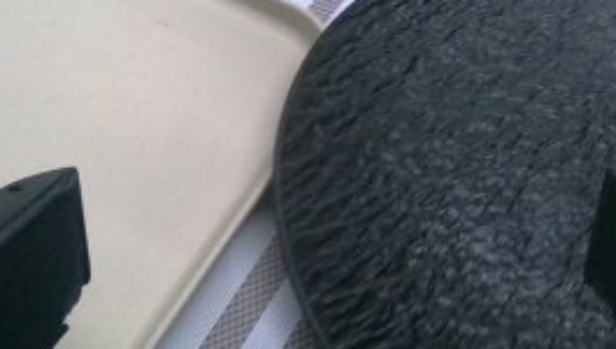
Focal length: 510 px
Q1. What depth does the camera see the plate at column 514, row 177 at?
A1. 18.2 centimeters

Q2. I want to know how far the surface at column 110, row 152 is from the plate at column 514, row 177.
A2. 14.9 centimeters

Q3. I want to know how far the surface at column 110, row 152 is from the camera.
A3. 19.0 centimeters

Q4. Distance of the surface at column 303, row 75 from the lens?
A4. 18.1 centimeters

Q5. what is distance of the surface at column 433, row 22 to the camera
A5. 20.0 centimeters

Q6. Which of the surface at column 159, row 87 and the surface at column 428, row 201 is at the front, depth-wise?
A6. the surface at column 428, row 201

